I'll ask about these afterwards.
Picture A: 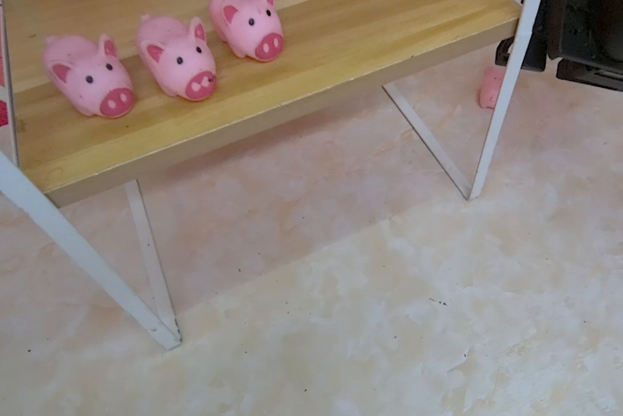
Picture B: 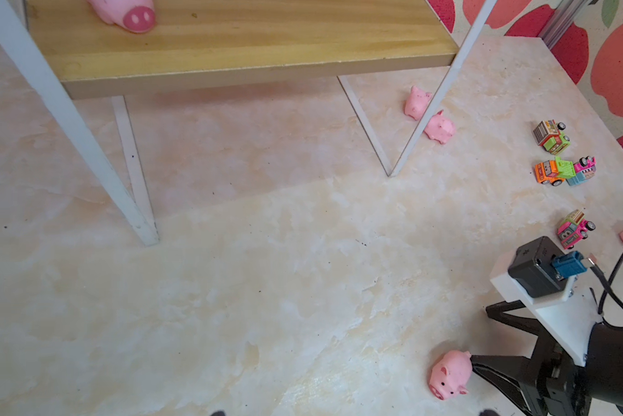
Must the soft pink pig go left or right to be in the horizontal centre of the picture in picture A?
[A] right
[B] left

A

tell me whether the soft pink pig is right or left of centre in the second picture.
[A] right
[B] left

A

